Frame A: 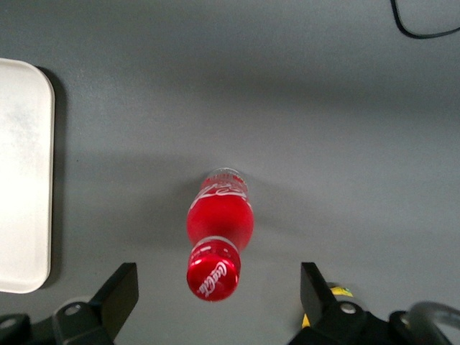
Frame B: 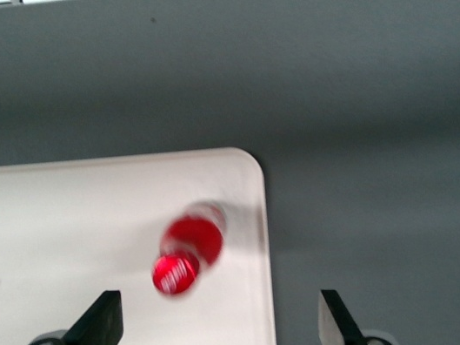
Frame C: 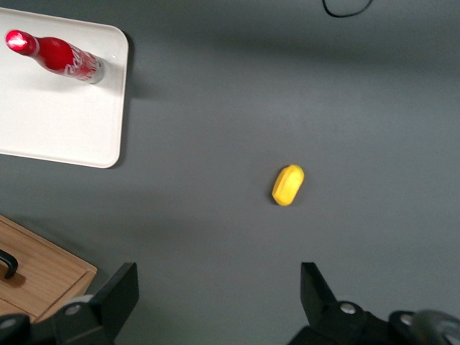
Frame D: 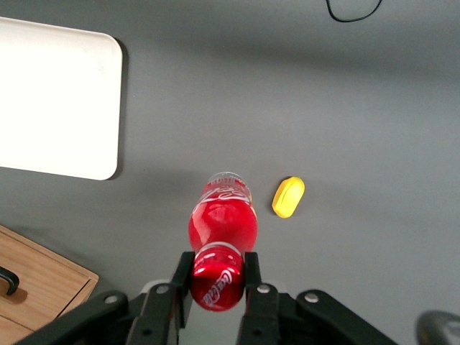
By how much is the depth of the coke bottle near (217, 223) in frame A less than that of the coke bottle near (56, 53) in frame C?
215 millimeters.
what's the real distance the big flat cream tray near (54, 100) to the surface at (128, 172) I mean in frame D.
186 millimeters.
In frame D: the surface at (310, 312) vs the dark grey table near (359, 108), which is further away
The dark grey table near (359, 108).
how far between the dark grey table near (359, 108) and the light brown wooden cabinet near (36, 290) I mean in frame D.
671 millimeters.
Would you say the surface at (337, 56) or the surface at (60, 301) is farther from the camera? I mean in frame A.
The surface at (60, 301).
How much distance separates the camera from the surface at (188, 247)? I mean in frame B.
221 millimeters.
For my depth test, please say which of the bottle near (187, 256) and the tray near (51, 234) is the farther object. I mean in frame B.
The tray.
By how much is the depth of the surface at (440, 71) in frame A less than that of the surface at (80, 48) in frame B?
79 millimeters.
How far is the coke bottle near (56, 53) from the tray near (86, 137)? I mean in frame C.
184 millimeters.
